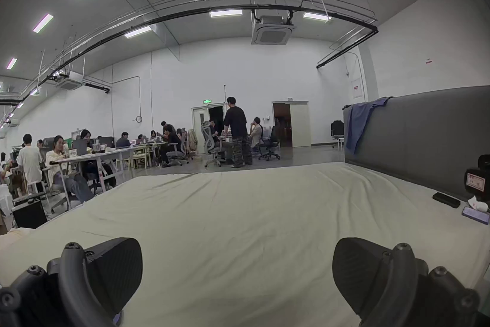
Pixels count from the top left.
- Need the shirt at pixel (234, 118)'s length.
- It measures roughly 0.75 metres.
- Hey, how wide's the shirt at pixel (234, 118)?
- Probably around 0.53 metres.
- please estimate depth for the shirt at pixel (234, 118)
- Looks like 3.90 metres.
